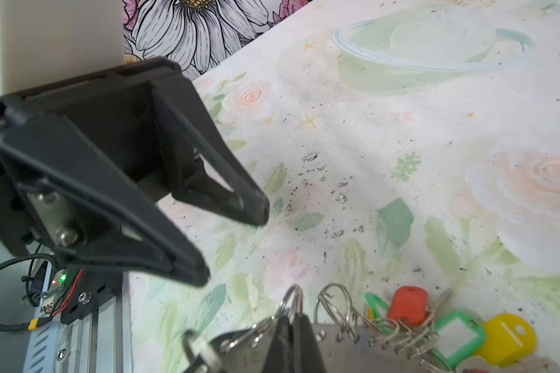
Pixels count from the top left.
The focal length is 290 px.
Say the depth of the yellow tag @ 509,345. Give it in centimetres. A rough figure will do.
17

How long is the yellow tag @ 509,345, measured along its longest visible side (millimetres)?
37

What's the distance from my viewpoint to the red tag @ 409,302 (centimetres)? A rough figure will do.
20

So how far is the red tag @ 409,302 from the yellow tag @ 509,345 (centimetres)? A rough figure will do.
6

